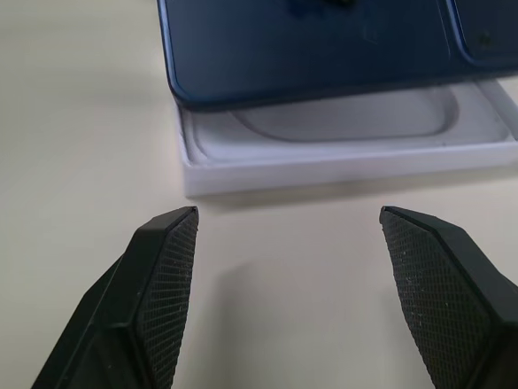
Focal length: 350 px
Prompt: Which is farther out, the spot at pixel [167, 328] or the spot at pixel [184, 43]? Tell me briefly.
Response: The spot at pixel [184, 43], it's more distant.

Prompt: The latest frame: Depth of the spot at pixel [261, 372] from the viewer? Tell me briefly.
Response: 11.3 cm or so.

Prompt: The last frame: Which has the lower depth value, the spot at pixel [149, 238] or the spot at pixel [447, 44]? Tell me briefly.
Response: The spot at pixel [149, 238] is closer.

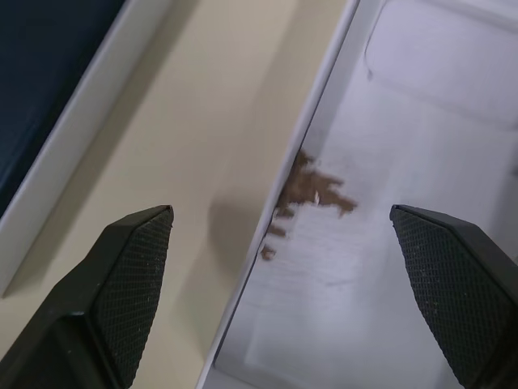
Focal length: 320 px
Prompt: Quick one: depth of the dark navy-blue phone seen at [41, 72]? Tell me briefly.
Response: 10.3 cm, roughly.

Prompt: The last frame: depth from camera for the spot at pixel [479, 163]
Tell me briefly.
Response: I'd say 13.4 cm.

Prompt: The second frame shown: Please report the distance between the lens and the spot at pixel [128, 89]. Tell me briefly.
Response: 13.7 cm or so.

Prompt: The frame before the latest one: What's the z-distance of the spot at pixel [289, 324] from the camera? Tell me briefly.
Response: Somewhere near 12.2 cm.

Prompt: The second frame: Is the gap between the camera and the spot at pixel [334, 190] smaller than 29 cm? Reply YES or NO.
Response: YES

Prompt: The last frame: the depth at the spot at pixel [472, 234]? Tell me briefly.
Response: Around 7.2 cm.

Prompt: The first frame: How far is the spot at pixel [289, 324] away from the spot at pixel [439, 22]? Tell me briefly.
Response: 13.1 cm or so.

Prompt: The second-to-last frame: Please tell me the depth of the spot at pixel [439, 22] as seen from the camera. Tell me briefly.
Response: The spot at pixel [439, 22] sits about 13.8 cm away.

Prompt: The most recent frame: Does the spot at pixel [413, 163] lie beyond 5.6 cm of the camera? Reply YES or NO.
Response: YES

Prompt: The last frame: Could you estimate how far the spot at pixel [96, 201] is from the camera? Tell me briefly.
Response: About 13.0 cm from the camera.

